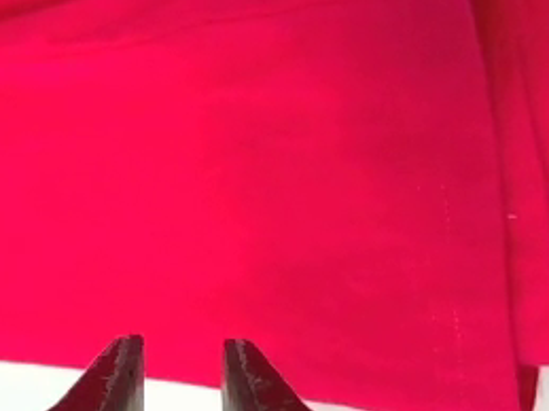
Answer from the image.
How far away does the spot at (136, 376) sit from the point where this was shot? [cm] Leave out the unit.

12.6

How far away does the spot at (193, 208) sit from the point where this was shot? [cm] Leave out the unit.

25.2

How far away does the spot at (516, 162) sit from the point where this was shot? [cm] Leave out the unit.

21.2

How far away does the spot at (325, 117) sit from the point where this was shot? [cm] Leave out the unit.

22.6

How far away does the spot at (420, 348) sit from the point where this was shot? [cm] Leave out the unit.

23.7

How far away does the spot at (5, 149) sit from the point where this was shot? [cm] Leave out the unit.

27.0

